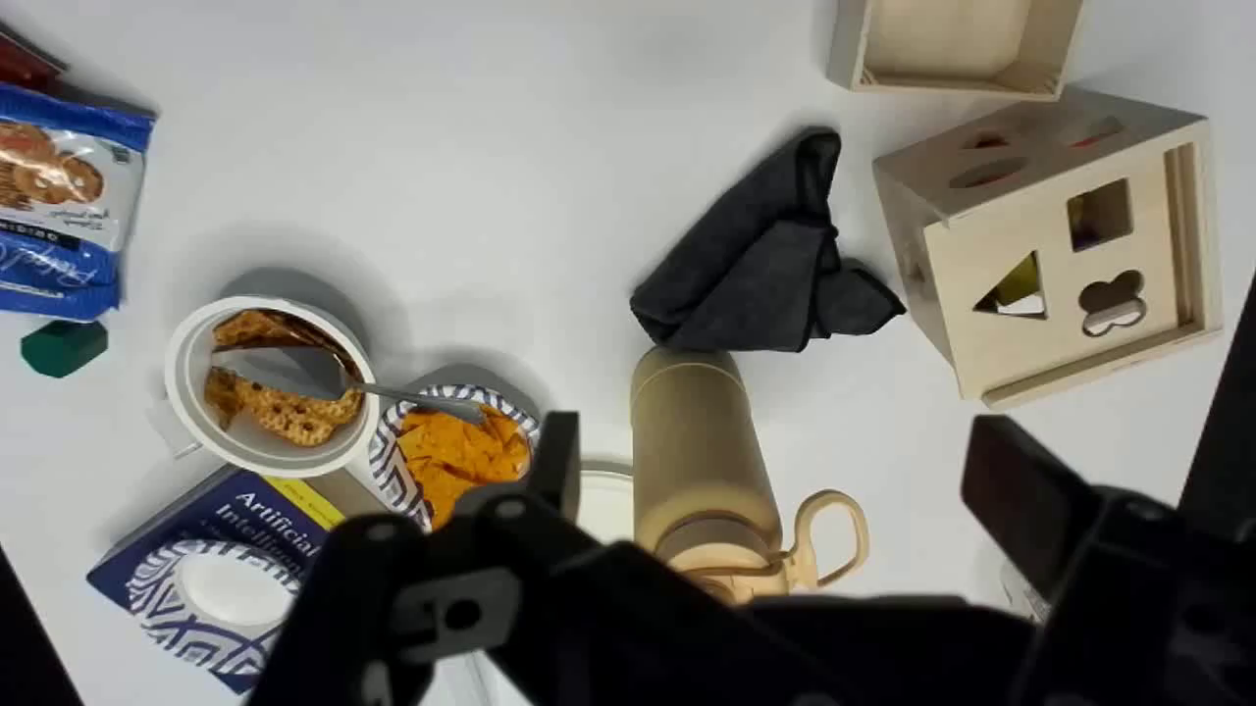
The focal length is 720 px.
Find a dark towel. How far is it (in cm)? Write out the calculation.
Position in the image: (752, 287)
Opposite edges: (632, 308), (836, 232)
Span in pixels = √((836 − 632)² + (308 − 232)²) = 218 px
Physical span ≈ 16.0 cm
Distance = focal length × physical span ÷ span in pixels = 720 × 16.0 ÷ 218 = 52.8 cm
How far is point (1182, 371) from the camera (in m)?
0.599
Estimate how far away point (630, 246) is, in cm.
55.0
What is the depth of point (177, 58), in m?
0.489
